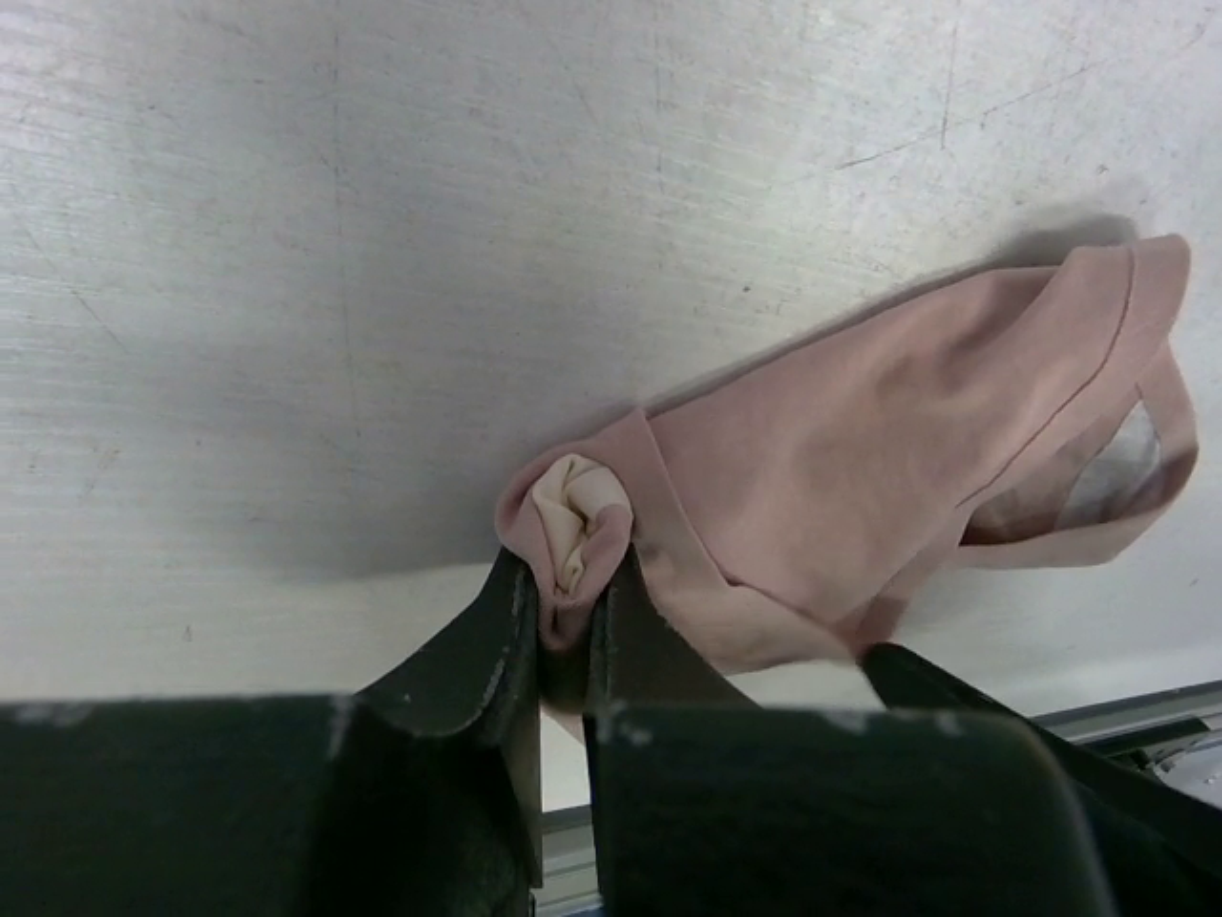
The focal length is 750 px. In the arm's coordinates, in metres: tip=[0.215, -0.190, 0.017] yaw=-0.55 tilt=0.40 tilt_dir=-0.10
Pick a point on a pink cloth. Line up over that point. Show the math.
Pink cloth: pixel (999, 421)
Where the gripper would land: (571, 530)
Error right in the picture ≈ 0.089 m
Error up in the picture ≈ 0.016 m
Picture right, in the arm's axes = (cos(yaw), sin(yaw)) = (cos(-0.55), sin(-0.55)) = (0.853, -0.523)
Picture up, in the arm's axes = (-sin(yaw), cos(yaw)) = (0.523, 0.853)
Move = error right × picture right + error up × picture up = 0.089 × (0.853, -0.523) + 0.016 × (0.523, 0.853) = (0.084, -0.033) m
New position = tip + move = (0.215, -0.190) + (0.084, -0.033) = (0.299, -0.223) m
Distance to move = √(0.084² + (-0.033)²) = 0.090 m
Already lined up (within 0.02 m)? 0.090 ≥ 0.02, so no
